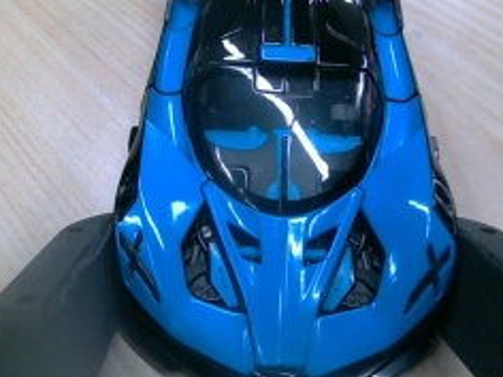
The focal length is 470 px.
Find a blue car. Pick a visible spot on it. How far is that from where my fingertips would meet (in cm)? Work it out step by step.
Where the fingertips would meet: at (270, 243), depth ≈ 11.2 cm
Blue car: at (286, 218), depth ≈ 7.9 cm
Forward = object depth - fingertip depth = 7.9 - 11.2 = -3.3 cm
Right of the fingertips ≈ 0.0 cm
Down from the fingertips ≈ -0.6 cm
Distance = √(forward² + right² + down²) = √((-3.3)² + 0.0² + (-0.6)²) = 3.4 cm
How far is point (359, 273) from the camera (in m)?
0.077
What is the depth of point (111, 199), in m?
0.119
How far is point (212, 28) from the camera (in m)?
0.095
